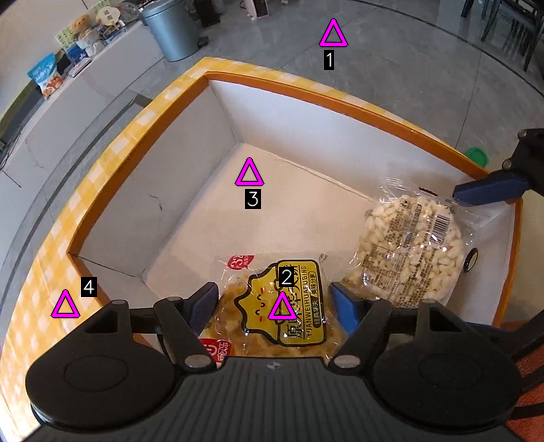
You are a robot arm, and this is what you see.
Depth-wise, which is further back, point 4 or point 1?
Point 1.
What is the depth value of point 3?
11 in.
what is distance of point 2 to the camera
5 in.
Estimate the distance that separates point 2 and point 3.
7 in.
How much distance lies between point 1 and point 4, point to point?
59 in.
